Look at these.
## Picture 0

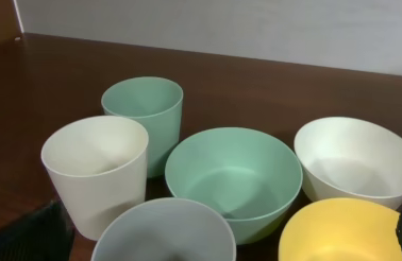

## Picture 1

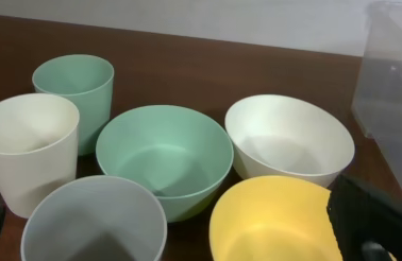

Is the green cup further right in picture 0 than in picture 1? Yes
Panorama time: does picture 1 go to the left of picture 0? No
